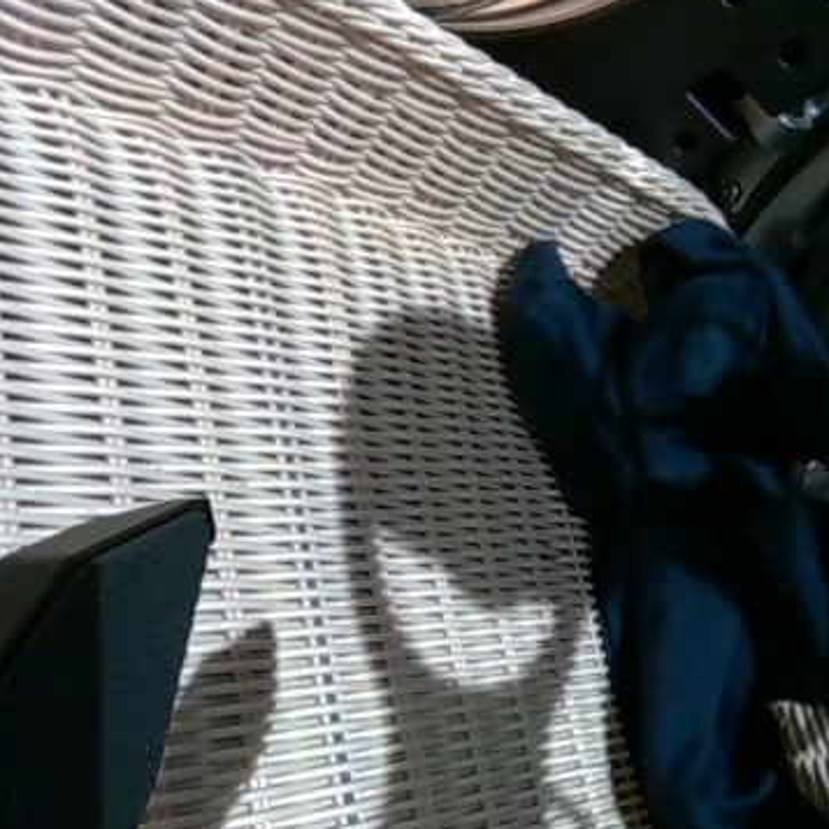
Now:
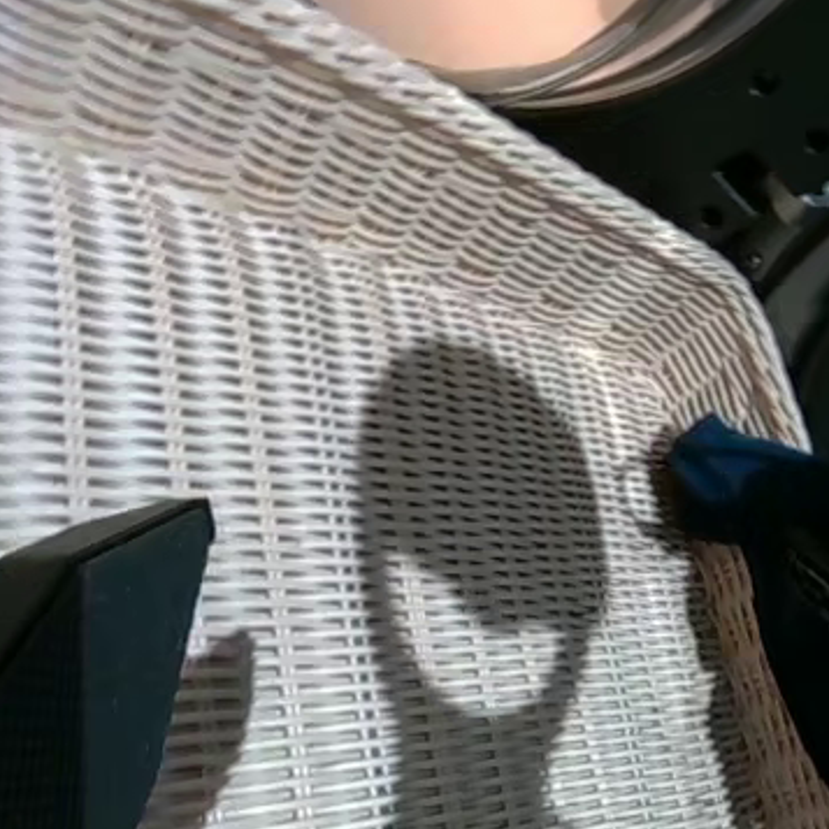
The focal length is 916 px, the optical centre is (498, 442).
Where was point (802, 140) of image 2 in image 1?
[776, 54]
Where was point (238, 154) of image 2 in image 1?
[168, 71]
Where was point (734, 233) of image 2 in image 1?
[710, 160]
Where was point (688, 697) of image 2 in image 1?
hidden
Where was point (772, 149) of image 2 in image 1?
[746, 66]
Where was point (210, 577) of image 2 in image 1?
hidden
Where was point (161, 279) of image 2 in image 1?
[88, 205]
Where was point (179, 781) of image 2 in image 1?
hidden
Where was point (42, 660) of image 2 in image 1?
on the gripper
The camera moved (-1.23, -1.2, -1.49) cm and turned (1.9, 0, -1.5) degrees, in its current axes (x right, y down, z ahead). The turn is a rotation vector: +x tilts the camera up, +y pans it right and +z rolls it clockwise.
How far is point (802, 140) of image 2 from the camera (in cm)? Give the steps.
Same point in image 1: (776, 54)
Lens distortion: small
Without the rotation = (776, 54) rotated by (-1.9, 0, 1.5) degrees = (782, 97)
Shift in y = 97 - 140 = -43 px
Pixels from centre = 97 - 442 = -345 px
Depth = (focal length * move down - pixels from centre * move ahead) / shift = (916 * (-1.2) - (-345) * (-1.49)) / (-43) = (-1099.2 - 514.05) / (-43) = -1613.25 / (-43) = 37.5 cm
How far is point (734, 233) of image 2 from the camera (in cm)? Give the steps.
Same point in image 1: (710, 160)
Lens distortion: small
Without the rotation = (710, 160) rotated by (-1.9, 0, 1.5) degrees = (715, 198)
Shift in y = 198 - 233 = -35 px
Pixels from centre = 198 - 442 = -244 px
Depth = (focal length * move down - pixels from centre * move ahead) / shift = (916 * (-1.2) - (-244) * (-1.49)) / (-35) = (-1099.2 - 363.56) / (-35) = -1462.76 / (-35) = 41.8 cm
